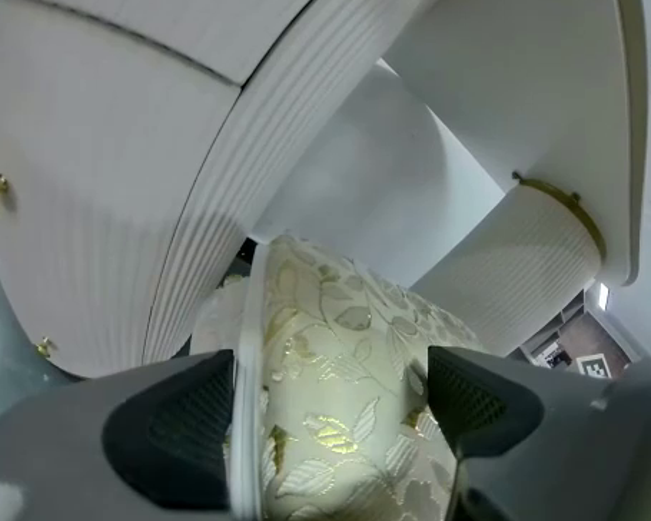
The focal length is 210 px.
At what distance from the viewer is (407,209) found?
26.42 inches

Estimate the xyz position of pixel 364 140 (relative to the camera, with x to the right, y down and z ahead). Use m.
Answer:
(0.108, -0.335, 0.552)

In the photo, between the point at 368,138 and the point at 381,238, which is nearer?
the point at 368,138

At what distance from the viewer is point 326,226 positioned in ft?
2.284

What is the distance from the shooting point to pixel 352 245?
739 millimetres

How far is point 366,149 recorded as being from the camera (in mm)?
565

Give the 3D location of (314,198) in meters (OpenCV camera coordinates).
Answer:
(-0.035, -0.189, 0.641)

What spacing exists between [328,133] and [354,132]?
0.072 meters

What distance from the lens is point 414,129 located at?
530 millimetres

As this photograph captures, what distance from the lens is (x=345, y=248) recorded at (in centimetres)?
74.2

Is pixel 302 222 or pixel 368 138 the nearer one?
pixel 368 138

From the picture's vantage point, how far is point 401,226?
0.707 meters

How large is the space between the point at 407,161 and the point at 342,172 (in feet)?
0.648

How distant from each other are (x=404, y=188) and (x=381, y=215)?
11.3 centimetres

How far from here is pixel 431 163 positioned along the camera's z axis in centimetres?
58.5

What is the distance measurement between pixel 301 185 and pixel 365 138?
0.230 meters
